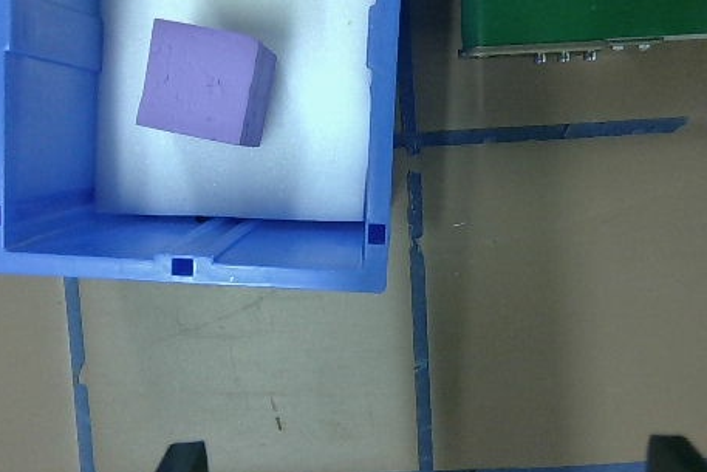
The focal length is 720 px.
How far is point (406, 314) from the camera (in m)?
0.49
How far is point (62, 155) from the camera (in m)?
0.41
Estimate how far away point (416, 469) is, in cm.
50.4
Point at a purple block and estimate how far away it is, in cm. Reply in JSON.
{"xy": [209, 78], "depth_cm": 39.0}
